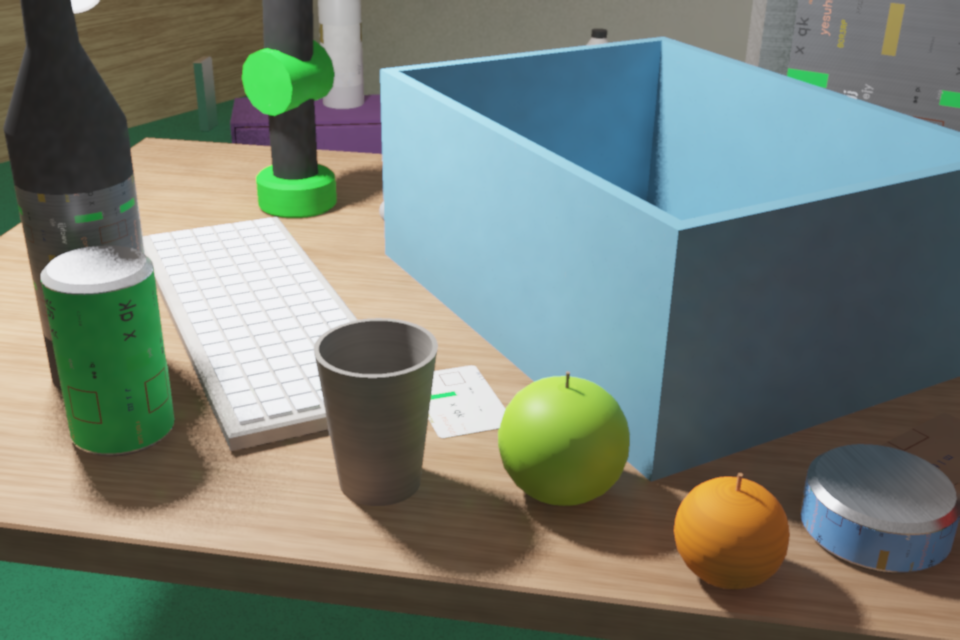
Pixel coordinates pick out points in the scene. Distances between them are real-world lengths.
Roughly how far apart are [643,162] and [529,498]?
1.691 ft

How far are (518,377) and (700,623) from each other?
26.0 centimetres

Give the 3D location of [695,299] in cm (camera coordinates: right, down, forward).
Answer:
(12.6, -1.2, 62.3)

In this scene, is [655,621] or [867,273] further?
[867,273]

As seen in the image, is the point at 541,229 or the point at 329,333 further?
the point at 541,229

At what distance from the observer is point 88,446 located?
2.230ft

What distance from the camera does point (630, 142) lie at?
1054mm

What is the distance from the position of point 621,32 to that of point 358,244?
100.84 inches

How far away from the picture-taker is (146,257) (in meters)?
0.667

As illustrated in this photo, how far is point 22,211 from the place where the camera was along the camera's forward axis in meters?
0.700

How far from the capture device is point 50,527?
2.036ft

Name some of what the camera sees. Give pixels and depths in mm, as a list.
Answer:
- can (109, 349): 647 mm
- keyboard (249, 324): 816 mm

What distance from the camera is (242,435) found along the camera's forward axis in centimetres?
68.8

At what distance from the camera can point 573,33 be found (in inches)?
136.25

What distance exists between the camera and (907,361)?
755mm

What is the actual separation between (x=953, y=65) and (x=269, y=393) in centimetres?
59.0

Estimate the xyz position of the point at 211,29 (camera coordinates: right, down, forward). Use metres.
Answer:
(-1.012, -1.095, 4.030)

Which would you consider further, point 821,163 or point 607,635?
point 821,163
